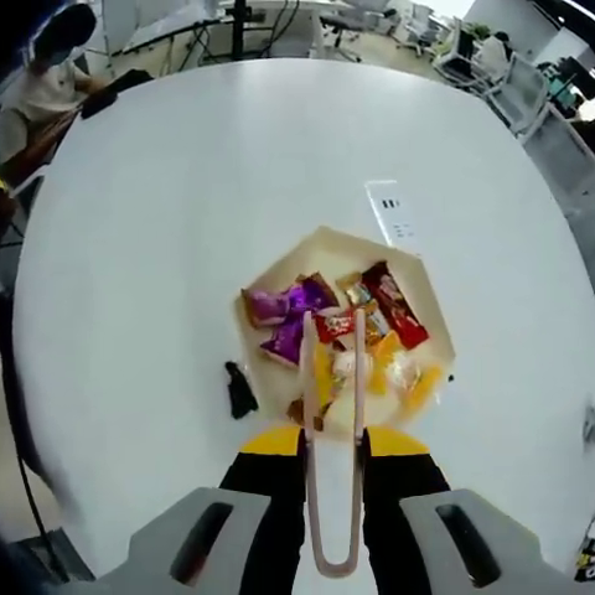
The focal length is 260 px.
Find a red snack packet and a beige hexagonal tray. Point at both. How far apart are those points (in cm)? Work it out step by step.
Red snack packet: pixel (376, 278), depth ~ 26.5 cm
Beige hexagonal tray: pixel (329, 253), depth ~ 26.6 cm
Difference in the image plane ~ 5.4 cm
Depth difference = 26.6 - 26.5 = 0.1 cm
Distance = sqrt(difference in the image plane**2 + depth difference**2) = sqrt(5.4**2 + 0.1**2) = 5.4 cm
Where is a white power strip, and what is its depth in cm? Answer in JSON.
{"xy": [389, 205], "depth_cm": 32.0}
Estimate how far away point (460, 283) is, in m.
0.31
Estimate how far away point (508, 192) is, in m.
0.41
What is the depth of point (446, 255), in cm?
32.0
